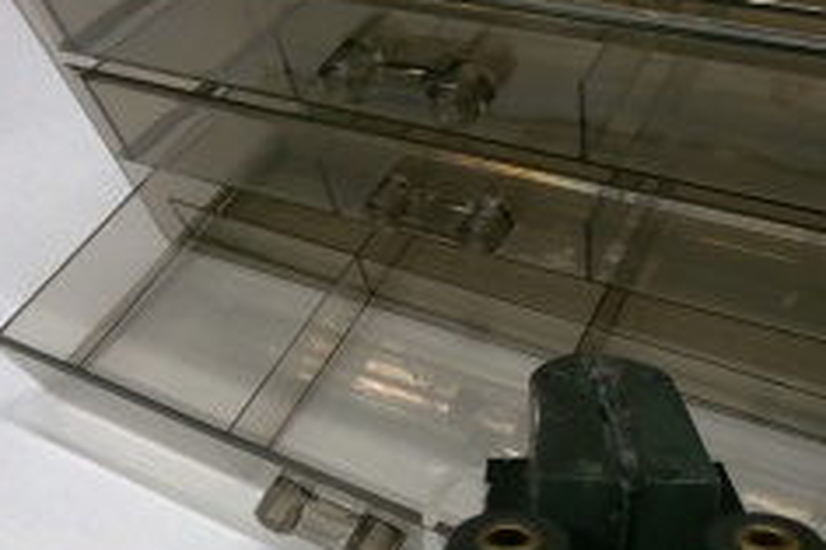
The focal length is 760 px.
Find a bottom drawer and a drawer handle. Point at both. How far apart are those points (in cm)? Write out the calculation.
Bottom drawer: at (302, 334), depth ≈ 22.7 cm
Drawer handle: at (474, 222), depth ≈ 16.9 cm
Difference across the image ≈ 5.9 cm
Depth difference = 22.7 − 16.9 = 5.8 cm
Total distance = √(difference across the image² + depth difference²) = √(5.9² + 5.8²) = 8.3 cm
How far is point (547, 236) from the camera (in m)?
0.173
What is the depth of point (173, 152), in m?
0.209
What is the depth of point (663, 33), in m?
0.126
